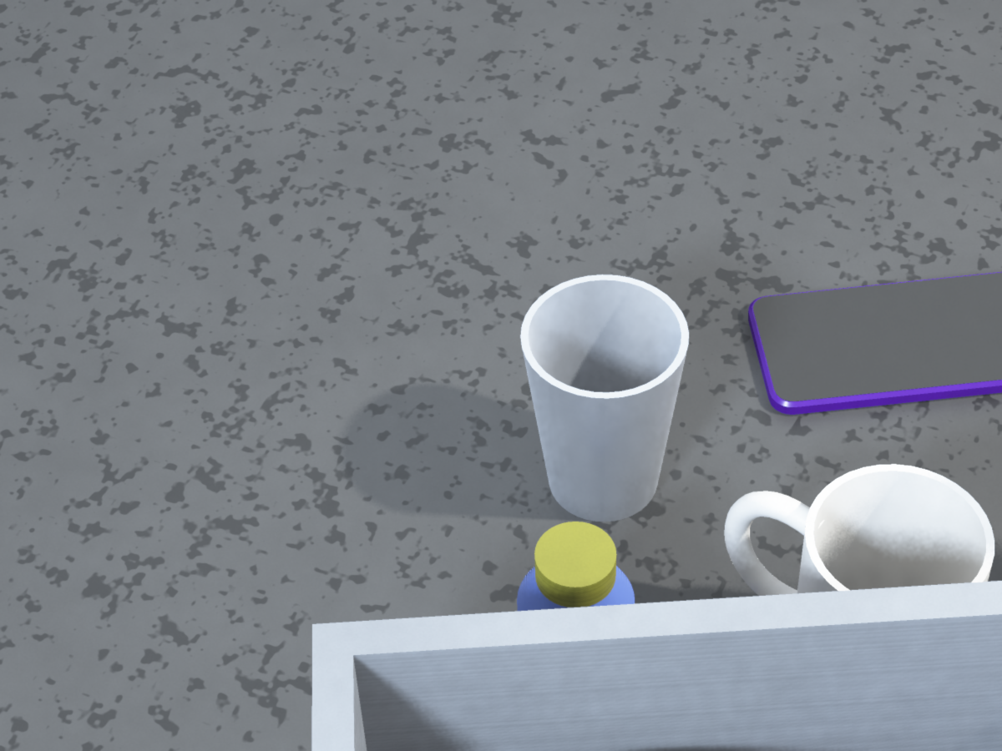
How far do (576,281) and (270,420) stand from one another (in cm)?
16.5

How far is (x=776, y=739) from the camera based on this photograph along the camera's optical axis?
782mm

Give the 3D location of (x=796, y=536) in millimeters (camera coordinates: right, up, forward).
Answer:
(125, -68, 904)

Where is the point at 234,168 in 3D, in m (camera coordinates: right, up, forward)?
(-0.133, 0.103, 1.066)

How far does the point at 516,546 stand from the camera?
35.62 inches

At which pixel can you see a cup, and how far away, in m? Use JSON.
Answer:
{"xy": [604, 355], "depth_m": 0.907}

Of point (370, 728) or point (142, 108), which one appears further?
point (142, 108)

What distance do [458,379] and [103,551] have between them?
177 millimetres

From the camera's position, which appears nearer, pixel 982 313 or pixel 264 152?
pixel 982 313

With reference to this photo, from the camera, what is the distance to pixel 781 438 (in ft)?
3.084

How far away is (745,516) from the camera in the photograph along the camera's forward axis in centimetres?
82.7

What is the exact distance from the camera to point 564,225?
1.032 metres

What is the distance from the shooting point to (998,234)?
1.019 m

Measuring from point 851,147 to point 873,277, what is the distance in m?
0.090

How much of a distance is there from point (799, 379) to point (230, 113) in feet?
1.099

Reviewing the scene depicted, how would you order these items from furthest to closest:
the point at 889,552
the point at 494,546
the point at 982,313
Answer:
the point at 982,313
the point at 494,546
the point at 889,552

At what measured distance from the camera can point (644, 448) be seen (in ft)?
2.868

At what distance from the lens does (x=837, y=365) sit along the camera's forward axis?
0.956 m
